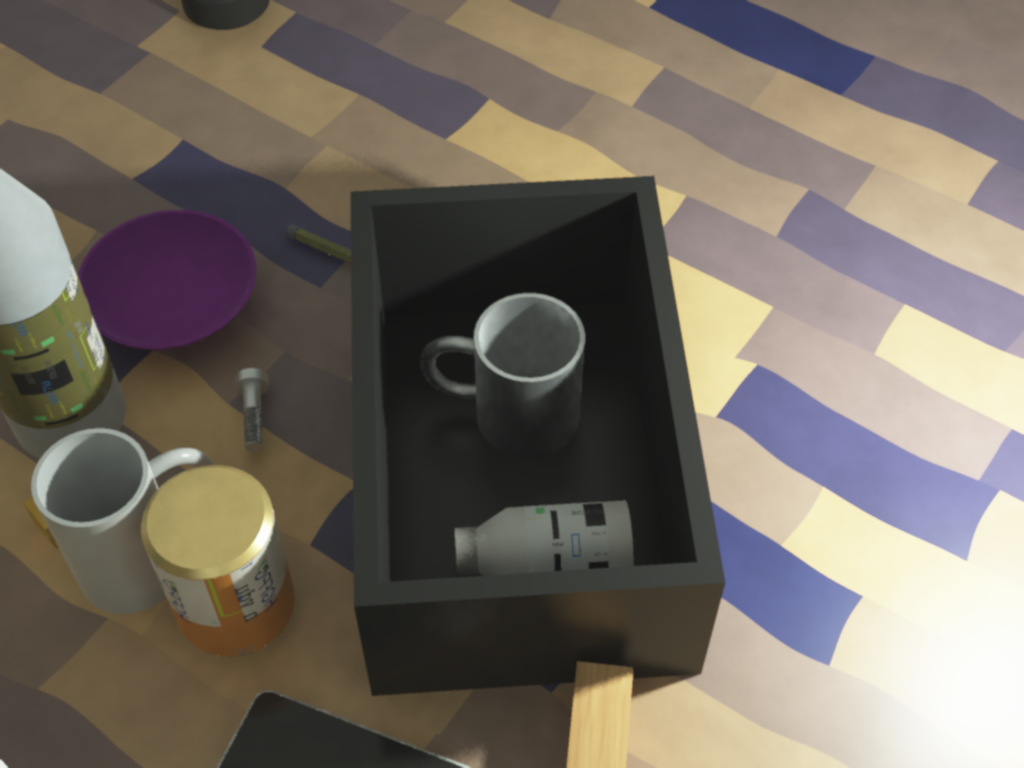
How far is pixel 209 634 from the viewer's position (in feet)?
2.784

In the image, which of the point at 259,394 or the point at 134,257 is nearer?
the point at 259,394

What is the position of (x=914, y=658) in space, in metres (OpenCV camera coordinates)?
(0.246, 0.168, 0.877)

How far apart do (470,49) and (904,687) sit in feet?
2.054

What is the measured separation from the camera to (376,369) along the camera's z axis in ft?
2.878

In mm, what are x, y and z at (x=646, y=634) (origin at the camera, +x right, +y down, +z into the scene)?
(77, 143, 819)

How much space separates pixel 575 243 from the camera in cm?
97.5

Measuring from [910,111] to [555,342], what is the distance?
399 mm

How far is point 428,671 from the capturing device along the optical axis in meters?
0.840

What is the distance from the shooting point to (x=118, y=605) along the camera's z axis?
88.4 centimetres

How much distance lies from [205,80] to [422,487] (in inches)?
17.04

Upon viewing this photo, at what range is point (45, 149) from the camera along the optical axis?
3.690ft

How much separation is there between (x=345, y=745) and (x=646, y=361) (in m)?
0.308

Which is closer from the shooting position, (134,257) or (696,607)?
(696,607)

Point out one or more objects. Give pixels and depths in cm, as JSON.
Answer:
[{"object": "bottle", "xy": [547, 540], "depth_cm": 86.5}, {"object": "bowl", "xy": [168, 279], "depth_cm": 104.4}]

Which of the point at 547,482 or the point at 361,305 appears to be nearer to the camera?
the point at 361,305

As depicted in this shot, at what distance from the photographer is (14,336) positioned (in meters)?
0.846

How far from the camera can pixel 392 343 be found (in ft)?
3.319
